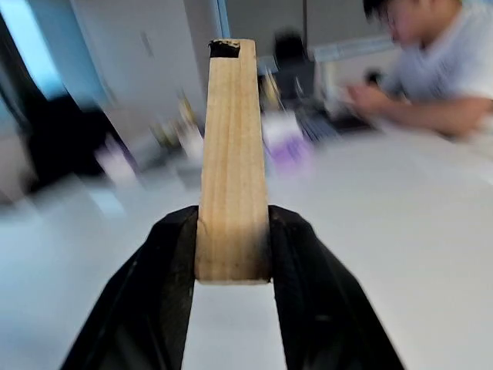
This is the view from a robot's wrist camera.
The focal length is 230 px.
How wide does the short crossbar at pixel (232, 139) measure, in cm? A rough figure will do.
Roughly 3 centimetres.
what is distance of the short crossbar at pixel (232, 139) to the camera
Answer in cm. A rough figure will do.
Depth: 11 centimetres.
